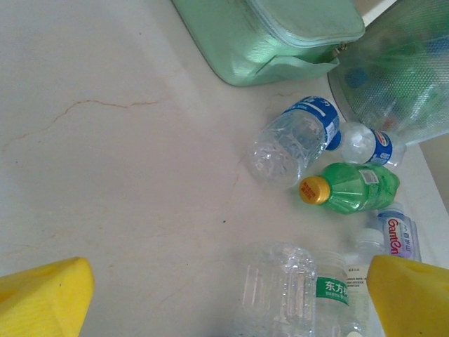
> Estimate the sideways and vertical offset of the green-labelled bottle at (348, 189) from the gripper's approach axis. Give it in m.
Shift 0.131 m right and 0.078 m down.
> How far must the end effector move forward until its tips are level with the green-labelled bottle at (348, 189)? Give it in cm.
Something like 19.1 cm.
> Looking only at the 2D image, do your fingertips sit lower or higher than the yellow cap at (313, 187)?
In the 2D image, the fingertips appear lower than the yellow cap at (313, 187).
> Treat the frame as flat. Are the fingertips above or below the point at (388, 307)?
In the frame, the fingertips are above the point at (388, 307).
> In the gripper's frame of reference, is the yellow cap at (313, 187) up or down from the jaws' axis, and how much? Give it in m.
Move 0.071 m down.
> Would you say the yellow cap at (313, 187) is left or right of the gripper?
Right.
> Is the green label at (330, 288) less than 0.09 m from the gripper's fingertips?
No.
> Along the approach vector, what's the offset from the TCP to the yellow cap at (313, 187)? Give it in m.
About 0.181 m along the axis.
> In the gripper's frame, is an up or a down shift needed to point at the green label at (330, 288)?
The gripper should go down.
